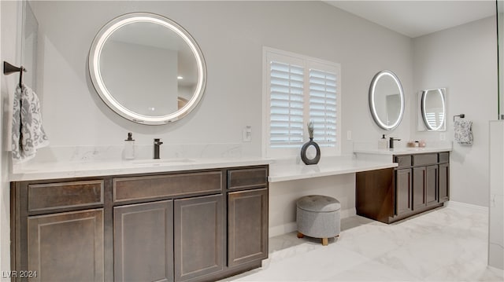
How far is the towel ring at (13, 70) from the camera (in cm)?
131.2
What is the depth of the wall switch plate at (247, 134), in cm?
282.4
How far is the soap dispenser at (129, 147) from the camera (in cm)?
213.9
